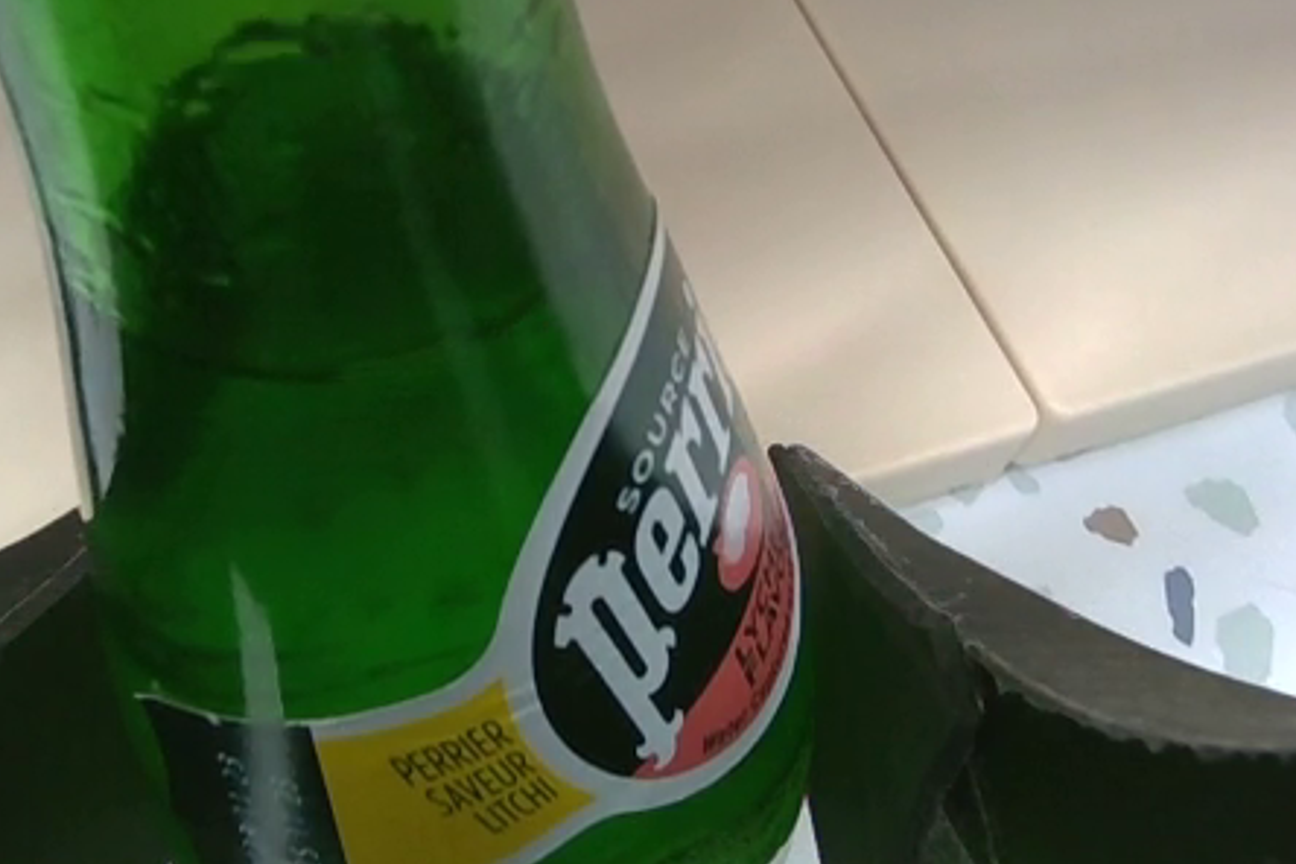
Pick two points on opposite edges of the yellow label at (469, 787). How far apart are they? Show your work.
Actual span ≈ 1.4 cm
Edges: (339, 827), (543, 766)
Span in pixels = √((543 − 339)² + (827 − 766)²) = 213 px
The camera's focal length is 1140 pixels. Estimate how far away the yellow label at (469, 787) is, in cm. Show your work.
Depth = focal length × actual span ÷ span in pixels = 1140 × 1.4 ÷ 213 = 7.5 cm
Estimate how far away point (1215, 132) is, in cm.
27.2
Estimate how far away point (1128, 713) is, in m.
0.067
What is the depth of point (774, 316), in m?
0.235
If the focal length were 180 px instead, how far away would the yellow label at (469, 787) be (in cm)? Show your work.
Depth = focal length × actual span ÷ span in pixels = 180 × 1.4 ÷ 213 = 1.2 cm
